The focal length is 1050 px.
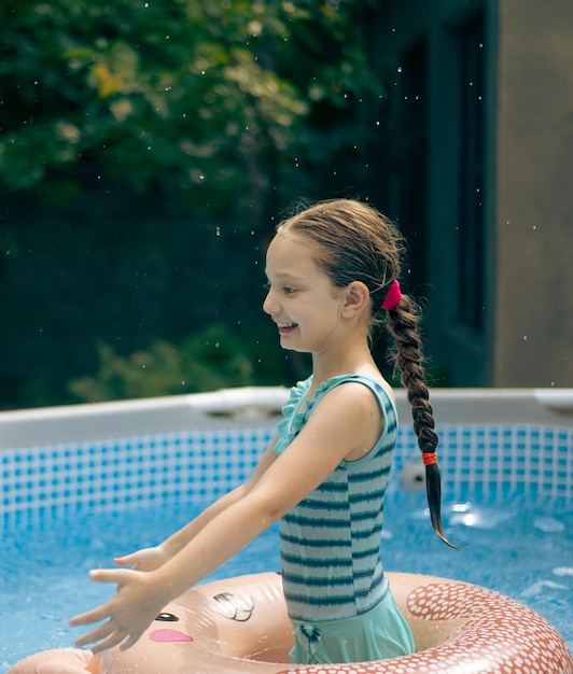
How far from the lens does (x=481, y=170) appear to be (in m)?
7.44

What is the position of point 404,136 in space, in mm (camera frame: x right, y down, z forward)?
(986, -1679, 8805)

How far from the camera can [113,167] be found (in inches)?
337

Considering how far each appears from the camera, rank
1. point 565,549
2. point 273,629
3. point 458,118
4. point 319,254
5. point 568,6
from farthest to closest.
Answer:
point 458,118 > point 568,6 > point 565,549 > point 273,629 > point 319,254

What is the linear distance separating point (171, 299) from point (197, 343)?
43 centimetres

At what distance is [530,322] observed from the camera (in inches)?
266

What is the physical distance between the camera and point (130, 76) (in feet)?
25.4

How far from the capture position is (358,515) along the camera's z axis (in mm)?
2139

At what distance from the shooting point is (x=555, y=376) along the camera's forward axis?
6.76m

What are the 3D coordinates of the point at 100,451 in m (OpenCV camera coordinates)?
(-0.91, 0.56, 5.13)

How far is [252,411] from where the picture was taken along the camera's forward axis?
5.30 meters

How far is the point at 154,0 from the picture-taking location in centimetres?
817

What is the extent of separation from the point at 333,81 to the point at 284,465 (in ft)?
23.1

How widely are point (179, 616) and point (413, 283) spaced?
585 centimetres

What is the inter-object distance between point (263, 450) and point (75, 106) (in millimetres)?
4515

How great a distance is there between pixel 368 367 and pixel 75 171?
22.3 feet

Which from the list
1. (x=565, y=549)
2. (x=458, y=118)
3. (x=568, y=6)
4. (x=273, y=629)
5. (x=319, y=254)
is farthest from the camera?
(x=458, y=118)

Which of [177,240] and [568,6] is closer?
[568,6]

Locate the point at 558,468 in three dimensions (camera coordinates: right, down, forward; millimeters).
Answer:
(1343, 652, 5203)

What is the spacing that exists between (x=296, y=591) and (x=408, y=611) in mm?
500

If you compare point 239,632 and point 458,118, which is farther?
point 458,118

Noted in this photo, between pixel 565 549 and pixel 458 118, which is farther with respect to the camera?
pixel 458 118

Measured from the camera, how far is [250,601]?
8.52 ft
